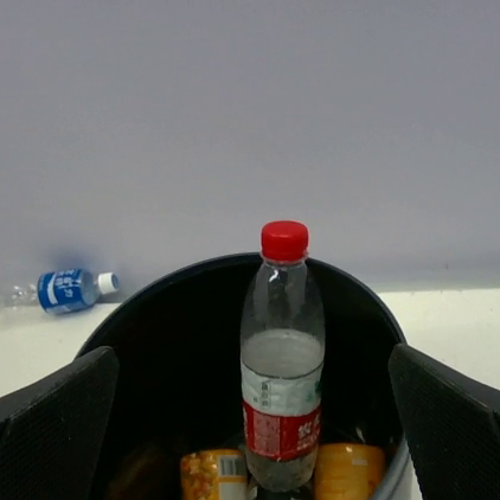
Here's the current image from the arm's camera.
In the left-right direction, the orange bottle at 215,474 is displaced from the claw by 4 cm to the left.
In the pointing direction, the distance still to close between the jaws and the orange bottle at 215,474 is 6 cm.
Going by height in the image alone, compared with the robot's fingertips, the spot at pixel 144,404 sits lower.
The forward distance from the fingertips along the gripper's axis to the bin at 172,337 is 13 cm.
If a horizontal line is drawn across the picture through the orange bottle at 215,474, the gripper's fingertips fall above it.
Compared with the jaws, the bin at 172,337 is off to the left.
